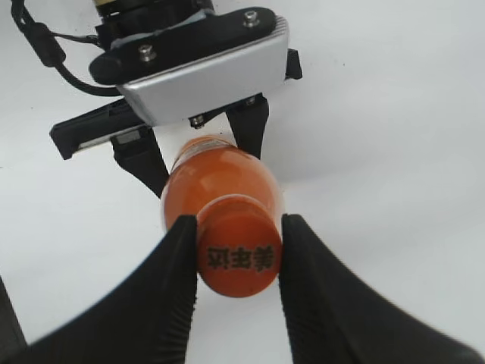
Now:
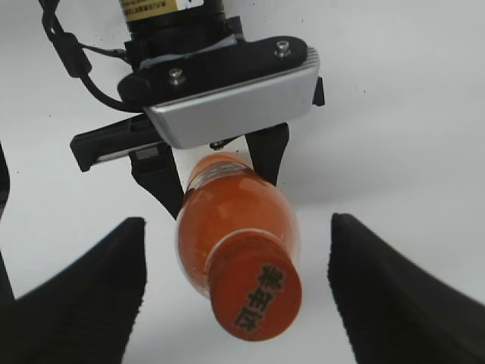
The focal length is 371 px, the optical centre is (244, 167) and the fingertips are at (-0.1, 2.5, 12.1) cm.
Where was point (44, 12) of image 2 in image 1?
[12, 3]
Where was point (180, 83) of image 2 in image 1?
[151, 59]
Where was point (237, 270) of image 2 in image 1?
[218, 230]
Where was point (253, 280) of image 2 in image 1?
[235, 239]
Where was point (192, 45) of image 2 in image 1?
[161, 22]
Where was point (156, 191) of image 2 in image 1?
[141, 175]
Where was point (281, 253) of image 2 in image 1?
[261, 213]
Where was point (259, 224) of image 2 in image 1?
[241, 190]
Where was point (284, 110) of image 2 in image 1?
[257, 79]
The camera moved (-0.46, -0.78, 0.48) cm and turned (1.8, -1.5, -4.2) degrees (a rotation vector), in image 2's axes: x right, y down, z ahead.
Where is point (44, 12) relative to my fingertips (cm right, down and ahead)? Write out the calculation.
Match in image 1: (12, 3)
Lens distortion: small
With the camera's turn undone = (12, 3) rotated by (-1.8, 1.5, 4.2) degrees = (40, 3)
Parallax in y = 3 − 12 = -9 px, too small to triangulate
Depth ≈ 23.0 cm
Right of the camera = (x − centre x) × depth ÷ focal length = (44 − 244) × 23.0 ÷ 371 = -12.4 cm
Down from the camera = (y − centre y) × depth ÷ focal length = (12 − 167) × 23.0 ÷ 371 = -9.6 cm
From the fingertips = (right, down, depth) − fingertips = (-12.4, -9.6, 23.0) − (-0.1, 2.5, 12.1) = (-12.3, -12.1, 10.9) cm
If I closed now, would that point be between the fingertips? no
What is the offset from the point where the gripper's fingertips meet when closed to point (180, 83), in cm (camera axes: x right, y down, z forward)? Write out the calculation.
Match in image 1: (151, 59)
Lens distortion: small
With the camera's turn undone = (151, 59) rotated by (-1.8, 1.5, 4.2) degrees = (170, 66)
Parallax in y = 66 − 83 = -17 px
Pixels from centre = 66 − 167 = -101 px
Depth = (focal length × move down − pixels from centre × move ahead) ÷ parallax = (371 × (-0.78) − (-101) × 0.48) ÷ (-17) = (-289.38 − (-48.48)) ÷ (-17) = -240.9 ÷ (-17) = 14.2 cm
Right of the camera = (x − centre x) × depth ÷ focal length = (180 − 244) × 14.2 ÷ 371 = -2.4 cm
Down from the camera = (y − centre y) × depth ÷ focal length = (83 − 167) × 14.2 ÷ 371 = -3.2 cm
From the fingertips = (right, down, depth) − fingertips = (-2.4, -3.2, 14.2) − (-0.1, 2.5, 12.1) = (-2.3, -5.7, 2.1) cm
If I closed now, would that point be between the fingertips? no
